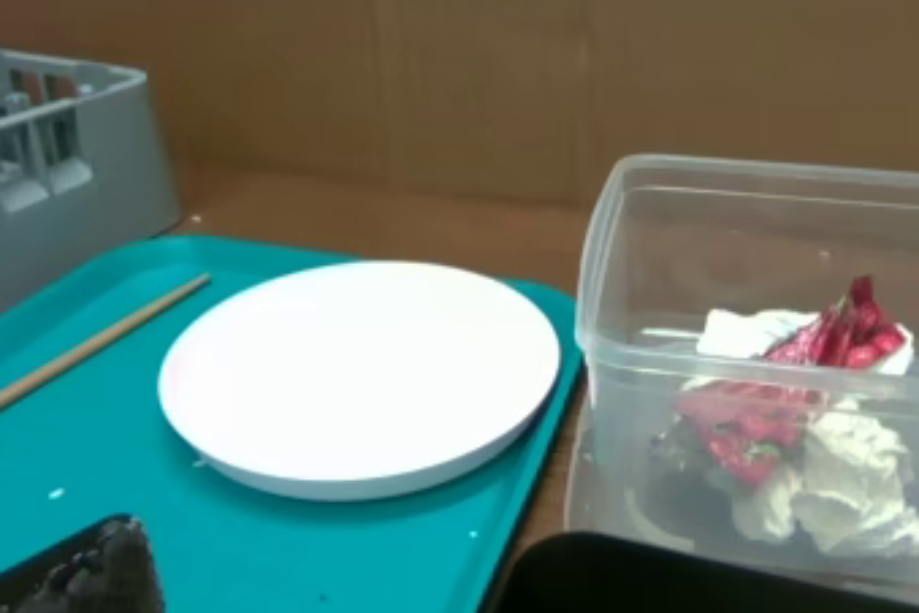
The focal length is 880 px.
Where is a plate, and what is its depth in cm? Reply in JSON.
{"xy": [359, 372], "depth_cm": 43.5}
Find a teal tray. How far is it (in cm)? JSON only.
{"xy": [323, 595], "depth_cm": 31.7}
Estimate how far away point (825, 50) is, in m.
0.56
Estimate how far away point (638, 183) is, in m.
0.43
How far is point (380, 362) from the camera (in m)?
0.45
